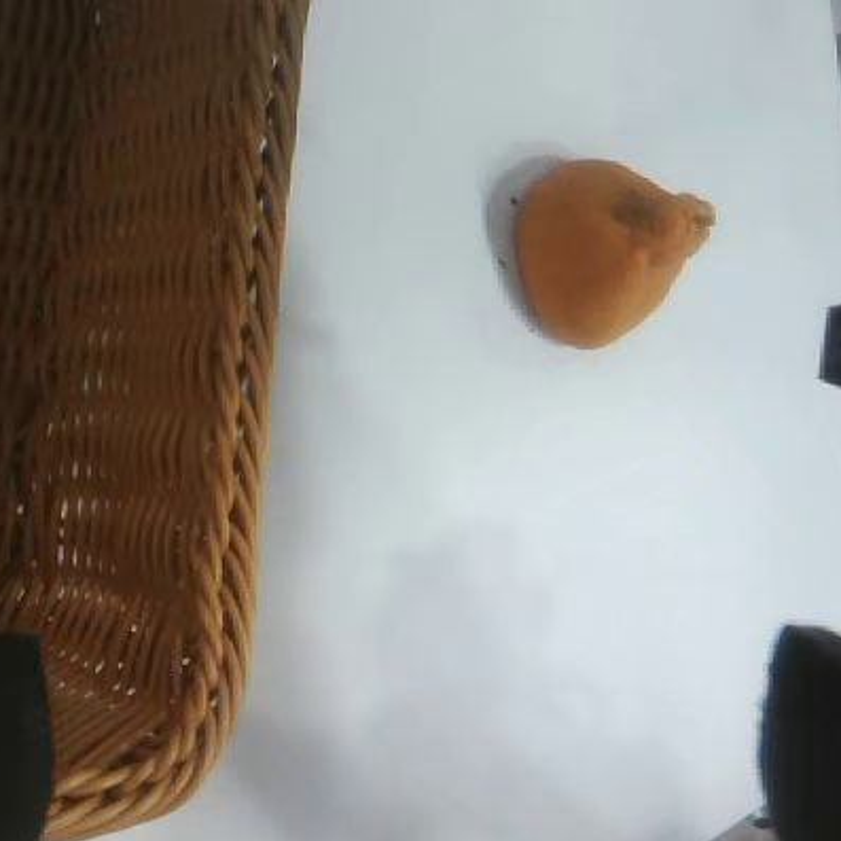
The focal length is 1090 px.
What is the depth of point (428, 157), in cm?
43.8
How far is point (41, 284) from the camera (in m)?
0.315
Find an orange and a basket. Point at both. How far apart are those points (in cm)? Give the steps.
Orange: at (598, 242), depth ≈ 45.3 cm
Basket: at (7, 382), depth ≈ 30.6 cm
Difference in the image plane ≈ 20.2 cm
Depth difference = 45.3 − 30.6 = 14.7 cm
Straight-line distance = √(difference in the image plane² + depth difference²) = √(20.2² + 14.7²) = 25.0 cm
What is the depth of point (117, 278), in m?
0.300
